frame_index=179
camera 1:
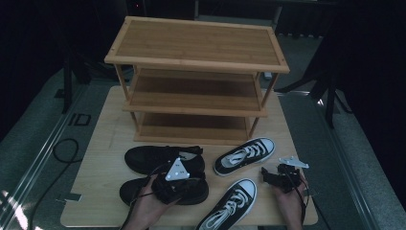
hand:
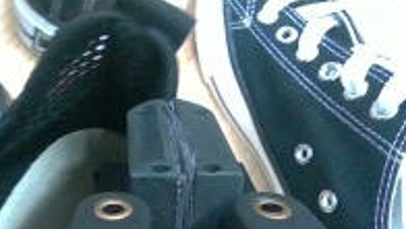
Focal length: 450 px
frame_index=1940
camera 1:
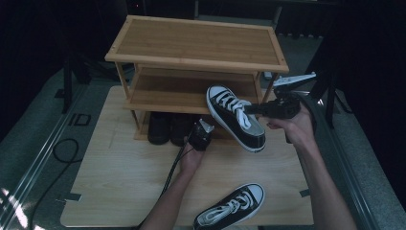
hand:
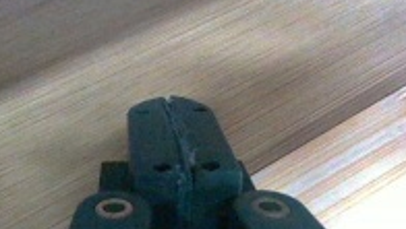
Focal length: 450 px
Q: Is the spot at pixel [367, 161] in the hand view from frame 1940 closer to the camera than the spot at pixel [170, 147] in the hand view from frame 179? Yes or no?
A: no
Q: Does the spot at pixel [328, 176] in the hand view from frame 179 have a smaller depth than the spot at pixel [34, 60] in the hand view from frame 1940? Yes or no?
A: no
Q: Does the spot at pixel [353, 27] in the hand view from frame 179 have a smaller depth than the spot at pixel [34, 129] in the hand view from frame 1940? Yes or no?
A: no
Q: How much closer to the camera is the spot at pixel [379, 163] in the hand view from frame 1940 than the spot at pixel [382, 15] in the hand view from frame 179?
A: 208 millimeters
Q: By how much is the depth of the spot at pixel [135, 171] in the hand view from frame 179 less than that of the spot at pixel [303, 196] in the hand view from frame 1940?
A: 30 millimeters
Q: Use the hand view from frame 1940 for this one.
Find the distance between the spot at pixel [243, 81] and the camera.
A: 133 millimeters
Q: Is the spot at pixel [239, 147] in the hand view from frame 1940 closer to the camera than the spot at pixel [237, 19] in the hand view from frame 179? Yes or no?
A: yes
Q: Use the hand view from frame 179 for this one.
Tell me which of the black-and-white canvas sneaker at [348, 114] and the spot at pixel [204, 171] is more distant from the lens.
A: the black-and-white canvas sneaker at [348, 114]
